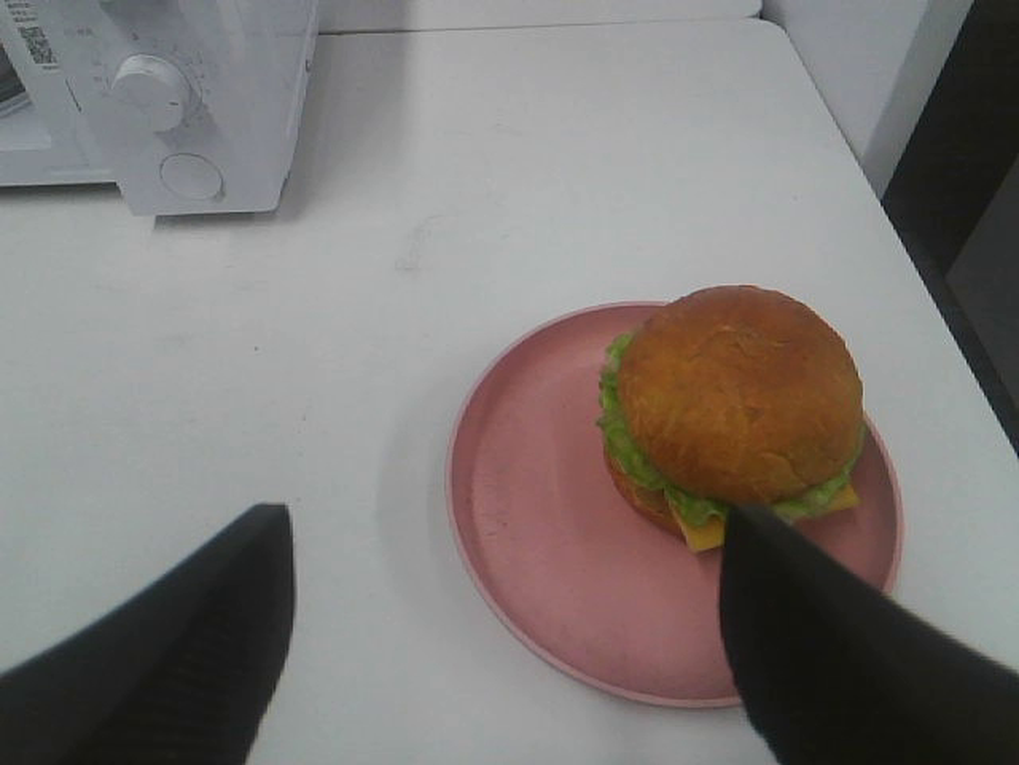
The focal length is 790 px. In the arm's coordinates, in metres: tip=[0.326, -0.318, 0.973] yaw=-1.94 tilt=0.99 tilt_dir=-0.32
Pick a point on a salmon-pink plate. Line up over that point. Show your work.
Salmon-pink plate: pixel (542, 544)
Going straight down, the gripper lands: below the image
Error right in the image: about 0.003 m
Error up in the image: about 0.100 m
Image right, in the arm's axes = (cos(yaw), sin(yaw)) = (cos(-1.94), sin(-1.94)) = (-0.361, -0.933)
Image up, in the arm's axes = (-sin(yaw), cos(yaw)) = (0.933, -0.361)
Move = error right * image right + error up * image up = 0.003 * (-0.361, -0.933) + 0.100 * (0.933, -0.361) = (0.092, -0.039) m
Target = tip + move = (0.326, -0.318) + (0.092, -0.039) = (0.418, -0.357) m
Length of the move = sqrt(0.092^2 + (-0.039)^2) = 0.100 m
Lined up already (within 0.02 m)? 0.100 >= 0.02, so no
